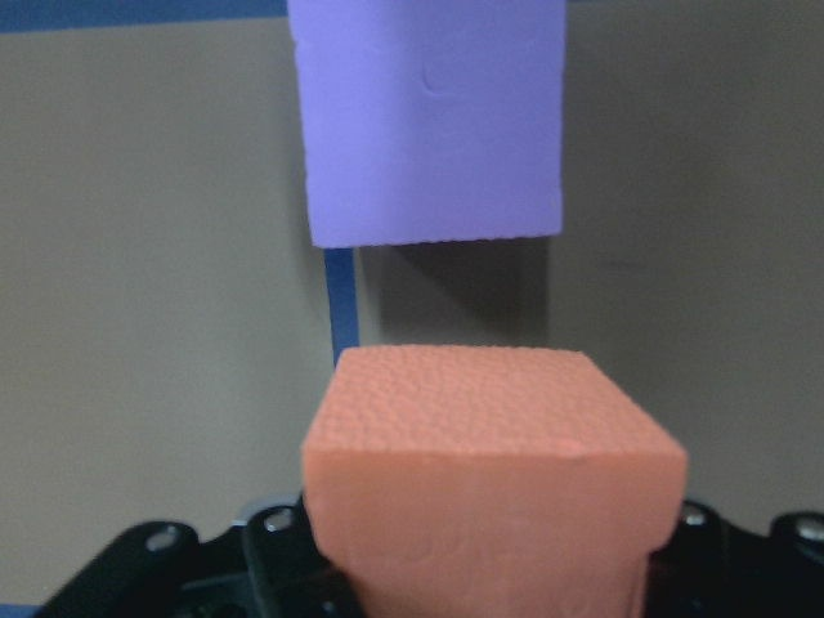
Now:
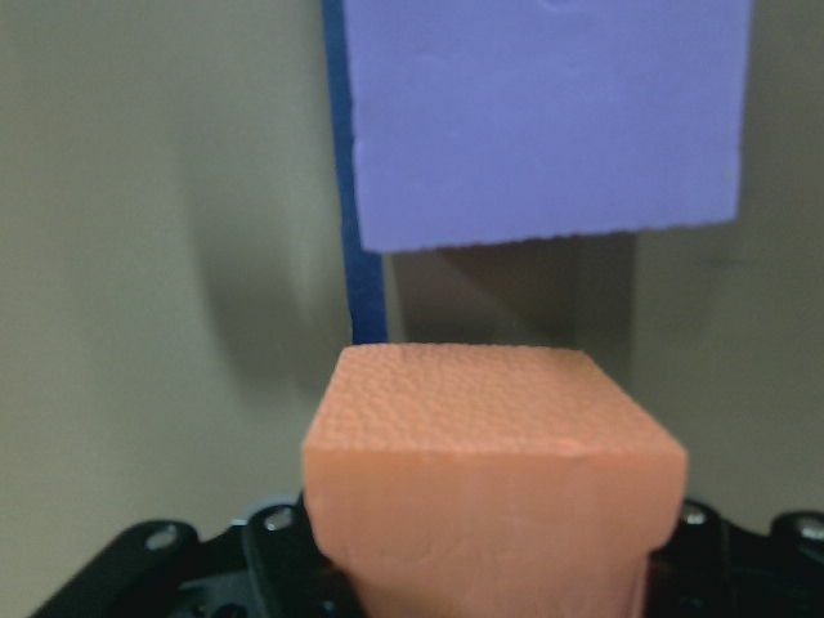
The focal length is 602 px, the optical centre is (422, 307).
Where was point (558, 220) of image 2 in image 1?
[439, 230]
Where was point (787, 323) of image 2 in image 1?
[672, 314]
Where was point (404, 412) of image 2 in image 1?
moved
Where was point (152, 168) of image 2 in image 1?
[184, 181]
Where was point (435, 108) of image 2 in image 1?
[358, 156]
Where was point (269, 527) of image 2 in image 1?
on the gripper
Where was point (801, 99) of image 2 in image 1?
[676, 139]
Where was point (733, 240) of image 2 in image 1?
[625, 246]
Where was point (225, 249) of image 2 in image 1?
[237, 242]
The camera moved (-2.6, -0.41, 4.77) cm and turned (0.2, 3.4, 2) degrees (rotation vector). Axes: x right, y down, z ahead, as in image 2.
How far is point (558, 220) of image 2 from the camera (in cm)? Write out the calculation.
Match in image 1: (439, 230)
Lens distortion: small
With the camera's turn undone = (439, 230) rotated by (-0.2, -3.4, -2) degrees = (401, 232)
Parallax in x = 401 − 558 = -157 px
Pixels from centre = 401 − 422 = -21 px
Depth = (focal length × move right − pixels from centre × move ahead) / parallax = (602 × (-2.6) − (-21) × 4.77) / (-157) = (-1565.2 − (-100.17)) / (-157) = -1465.03 / (-157) = 9.3 cm
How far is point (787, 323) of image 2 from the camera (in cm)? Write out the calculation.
Match in image 1: (672, 314)
Lens distortion: small
With the camera's turn undone = (672, 314) rotated by (-0.2, -3.4, -2) degrees = (631, 308)
Parallax in x = 631 − 787 = -156 px
Pixels from centre = 631 − 422 = 209 px
Depth = (focal length × move right − pixels from centre × move ahead) / parallax = (602 × (-2.6) − 209 × 4.77) / (-156) = (-1565.2 − 996.93) / (-156) = -2562.13 / (-156) = 16.4 cm
